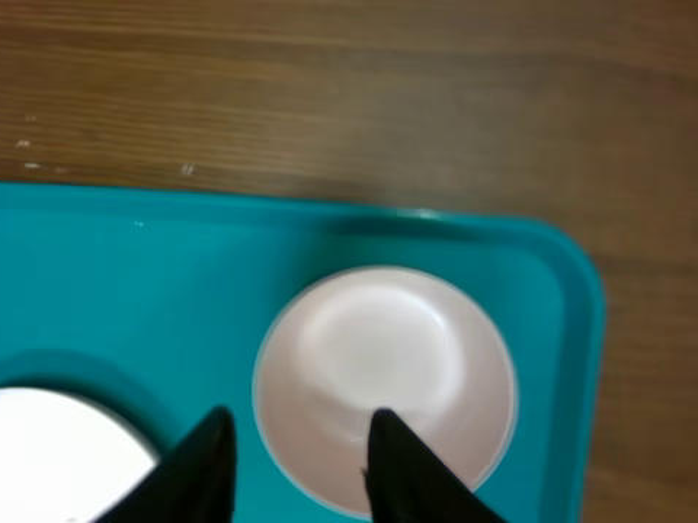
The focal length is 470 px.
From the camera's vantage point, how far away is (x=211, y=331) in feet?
0.874

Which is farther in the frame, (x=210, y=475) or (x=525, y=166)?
(x=525, y=166)

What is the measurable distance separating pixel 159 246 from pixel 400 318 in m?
0.142

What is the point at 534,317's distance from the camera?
0.264 meters

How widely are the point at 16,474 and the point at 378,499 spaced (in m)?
0.300

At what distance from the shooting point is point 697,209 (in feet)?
0.858

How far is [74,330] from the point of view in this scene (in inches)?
10.52

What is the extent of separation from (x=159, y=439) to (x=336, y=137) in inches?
8.11

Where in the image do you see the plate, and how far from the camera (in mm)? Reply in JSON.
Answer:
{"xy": [0, 458], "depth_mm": 272}

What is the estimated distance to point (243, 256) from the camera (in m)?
0.262

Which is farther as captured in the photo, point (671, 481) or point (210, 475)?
point (671, 481)

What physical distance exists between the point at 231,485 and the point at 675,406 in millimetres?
269

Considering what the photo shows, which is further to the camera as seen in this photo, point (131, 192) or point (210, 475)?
point (131, 192)

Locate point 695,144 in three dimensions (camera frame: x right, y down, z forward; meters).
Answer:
(0.176, -0.060, 0.258)

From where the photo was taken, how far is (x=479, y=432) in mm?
240

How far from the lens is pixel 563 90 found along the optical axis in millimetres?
256

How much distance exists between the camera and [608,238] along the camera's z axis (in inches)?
10.36

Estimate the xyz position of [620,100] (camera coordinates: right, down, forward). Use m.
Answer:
(0.139, -0.083, 0.256)
